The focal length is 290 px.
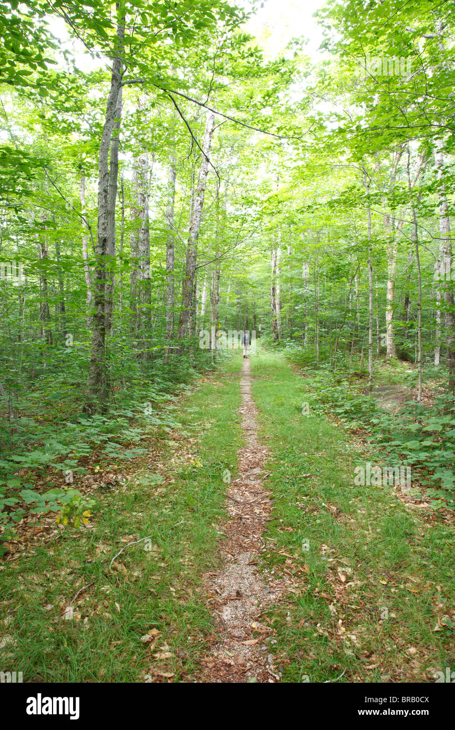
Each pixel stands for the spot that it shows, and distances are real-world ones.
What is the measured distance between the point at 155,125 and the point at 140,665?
1013 centimetres

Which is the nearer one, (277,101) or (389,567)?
(389,567)

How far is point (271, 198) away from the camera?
1128 cm

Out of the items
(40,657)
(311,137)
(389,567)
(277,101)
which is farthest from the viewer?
(311,137)

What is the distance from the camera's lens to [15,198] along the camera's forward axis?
27.5 feet

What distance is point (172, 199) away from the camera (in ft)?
42.0

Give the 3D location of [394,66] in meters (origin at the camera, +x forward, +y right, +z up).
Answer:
(5.47, 3.13, 5.59)

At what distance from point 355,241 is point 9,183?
10.2 meters

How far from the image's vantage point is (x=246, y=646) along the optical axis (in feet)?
8.21

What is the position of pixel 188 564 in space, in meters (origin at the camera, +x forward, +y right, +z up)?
(3.25, -0.44, -2.23)

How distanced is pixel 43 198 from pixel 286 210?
9072mm

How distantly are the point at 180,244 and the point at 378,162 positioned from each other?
790 cm

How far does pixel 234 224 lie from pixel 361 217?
552cm

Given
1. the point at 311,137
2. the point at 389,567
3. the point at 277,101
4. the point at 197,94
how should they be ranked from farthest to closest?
the point at 197,94 → the point at 311,137 → the point at 277,101 → the point at 389,567

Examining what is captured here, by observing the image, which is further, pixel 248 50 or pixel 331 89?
pixel 331 89

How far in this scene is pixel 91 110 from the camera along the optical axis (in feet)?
24.5

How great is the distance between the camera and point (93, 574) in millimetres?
2936

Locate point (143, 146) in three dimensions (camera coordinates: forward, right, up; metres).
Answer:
(7.40, -2.14, 5.53)

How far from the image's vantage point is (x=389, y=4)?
460cm

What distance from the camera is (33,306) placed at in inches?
444

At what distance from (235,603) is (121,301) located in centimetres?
836

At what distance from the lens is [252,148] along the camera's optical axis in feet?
50.6

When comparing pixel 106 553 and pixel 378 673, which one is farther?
pixel 106 553
